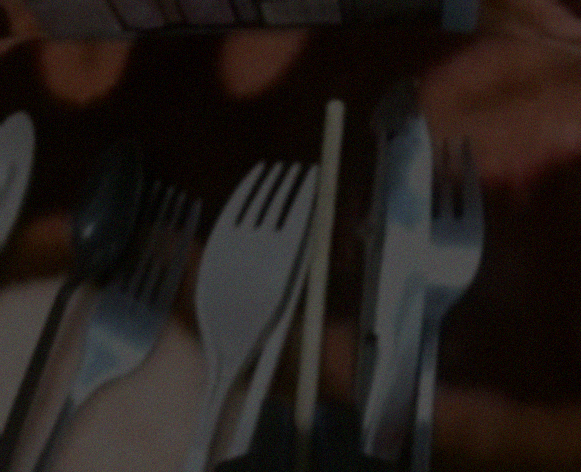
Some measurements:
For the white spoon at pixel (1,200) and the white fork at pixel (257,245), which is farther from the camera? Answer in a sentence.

It would be the white spoon.

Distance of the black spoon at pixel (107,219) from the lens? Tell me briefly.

Somewhere near 14.4 cm.

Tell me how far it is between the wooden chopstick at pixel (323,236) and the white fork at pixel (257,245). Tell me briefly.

Best guess: 1.7 cm.

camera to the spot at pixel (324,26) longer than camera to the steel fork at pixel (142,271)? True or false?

true

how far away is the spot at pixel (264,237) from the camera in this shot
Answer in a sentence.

Its depth is about 13.5 cm.

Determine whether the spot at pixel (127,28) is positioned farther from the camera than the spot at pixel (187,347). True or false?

true

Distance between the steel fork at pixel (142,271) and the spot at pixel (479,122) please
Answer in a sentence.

The distance is about 10.5 cm.

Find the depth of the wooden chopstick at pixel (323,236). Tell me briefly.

13.3 cm.

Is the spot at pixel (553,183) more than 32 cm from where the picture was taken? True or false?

false

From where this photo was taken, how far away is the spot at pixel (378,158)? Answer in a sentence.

The depth is 14.0 cm.

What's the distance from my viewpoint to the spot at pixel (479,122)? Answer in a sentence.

I'd say 14.1 cm.

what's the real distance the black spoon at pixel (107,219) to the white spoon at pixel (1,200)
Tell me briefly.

roughly 5.2 cm

